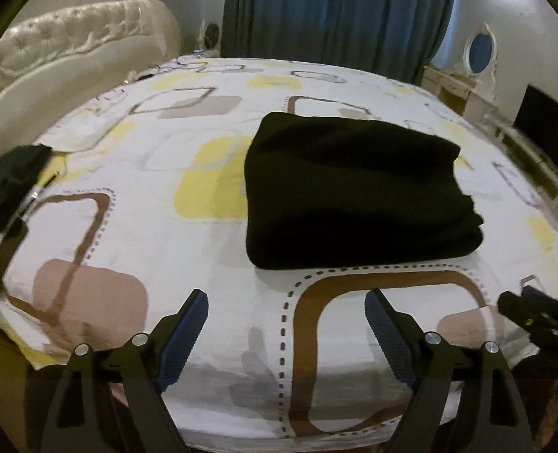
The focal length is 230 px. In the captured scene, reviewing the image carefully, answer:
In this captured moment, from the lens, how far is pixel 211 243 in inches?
8.80

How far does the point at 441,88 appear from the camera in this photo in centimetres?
185.6

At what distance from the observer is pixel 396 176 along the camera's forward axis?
0.787 feet

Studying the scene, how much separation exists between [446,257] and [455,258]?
20mm

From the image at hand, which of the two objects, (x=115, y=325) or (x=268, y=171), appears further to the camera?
(x=268, y=171)

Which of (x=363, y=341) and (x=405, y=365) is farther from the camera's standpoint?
(x=363, y=341)

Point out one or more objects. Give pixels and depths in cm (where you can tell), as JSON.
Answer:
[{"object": "TV", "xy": [548, 129]}, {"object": "black pants", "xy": [353, 193], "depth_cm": 19.9}, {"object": "patterned bed sheet", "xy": [224, 250], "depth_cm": 21.9}, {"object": "white tufted headboard", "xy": [70, 57]}]

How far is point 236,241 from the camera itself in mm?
227

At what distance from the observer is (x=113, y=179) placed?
0.958ft

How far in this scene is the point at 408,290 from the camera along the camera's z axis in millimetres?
199

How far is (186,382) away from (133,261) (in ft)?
0.428

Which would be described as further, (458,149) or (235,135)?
(235,135)

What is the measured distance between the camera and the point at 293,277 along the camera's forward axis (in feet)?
0.664

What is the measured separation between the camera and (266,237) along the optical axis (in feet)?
0.596

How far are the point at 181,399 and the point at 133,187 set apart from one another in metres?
0.277

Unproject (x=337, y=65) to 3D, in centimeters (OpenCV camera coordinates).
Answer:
(74.2, -211.3, 240.7)

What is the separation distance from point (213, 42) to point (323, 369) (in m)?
2.994

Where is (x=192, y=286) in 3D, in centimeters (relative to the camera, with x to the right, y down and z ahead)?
(-7.7, 5.3, 19.0)
